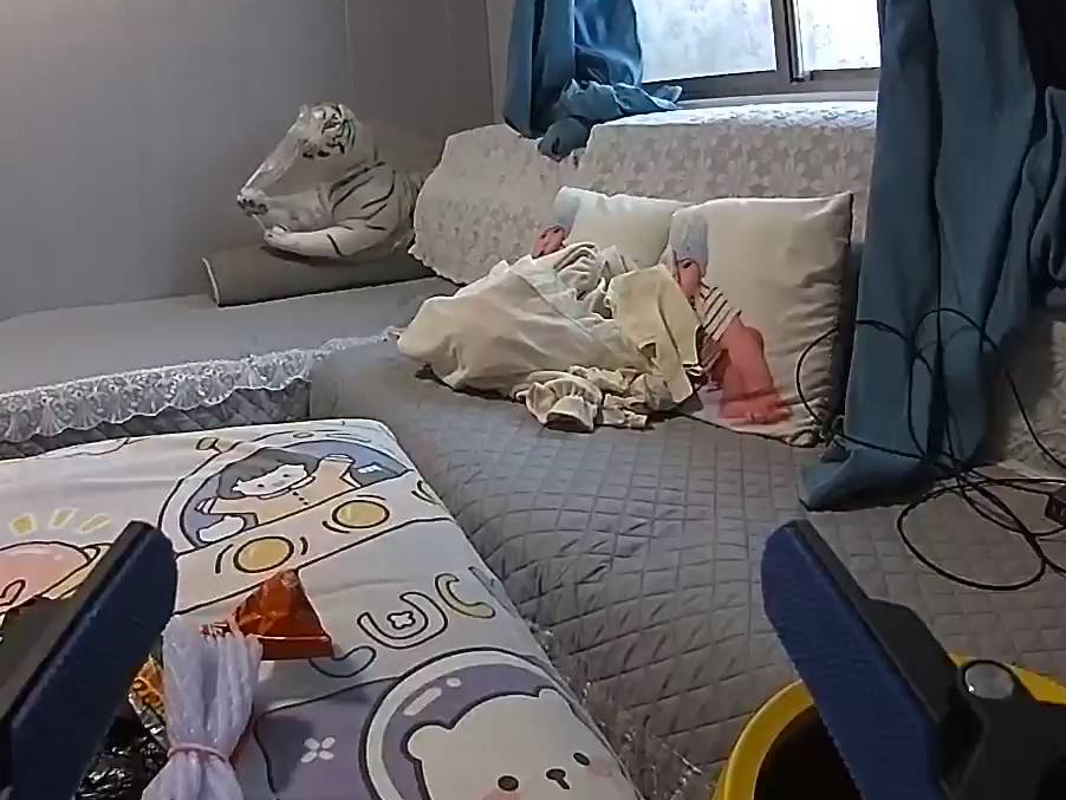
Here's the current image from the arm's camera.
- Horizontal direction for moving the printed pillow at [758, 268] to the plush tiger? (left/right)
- Left
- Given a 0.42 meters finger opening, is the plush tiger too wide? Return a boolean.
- True
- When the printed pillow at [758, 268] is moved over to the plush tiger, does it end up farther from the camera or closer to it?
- Farther
